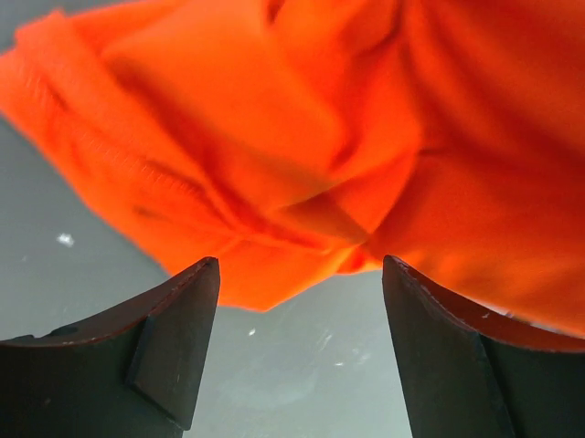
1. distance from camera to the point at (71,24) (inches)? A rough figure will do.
5
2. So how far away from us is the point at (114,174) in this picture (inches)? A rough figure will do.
6
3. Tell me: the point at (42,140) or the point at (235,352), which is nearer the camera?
point at (42,140)
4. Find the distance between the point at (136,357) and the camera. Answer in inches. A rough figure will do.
3
